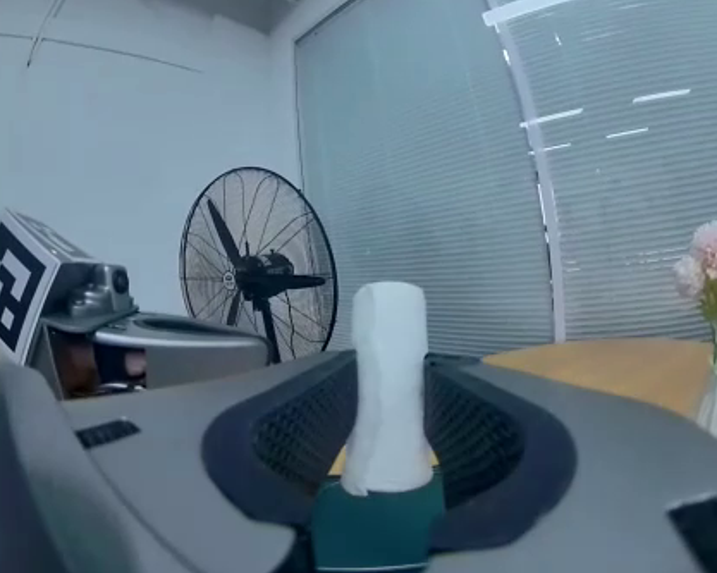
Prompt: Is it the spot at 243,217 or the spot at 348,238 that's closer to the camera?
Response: the spot at 243,217

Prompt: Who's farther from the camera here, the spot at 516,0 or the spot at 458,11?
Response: the spot at 458,11

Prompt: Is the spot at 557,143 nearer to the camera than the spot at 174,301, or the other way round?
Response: the spot at 557,143

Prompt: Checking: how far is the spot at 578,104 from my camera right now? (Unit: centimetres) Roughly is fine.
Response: 48 cm

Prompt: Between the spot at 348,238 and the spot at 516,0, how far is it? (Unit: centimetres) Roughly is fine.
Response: 120 cm

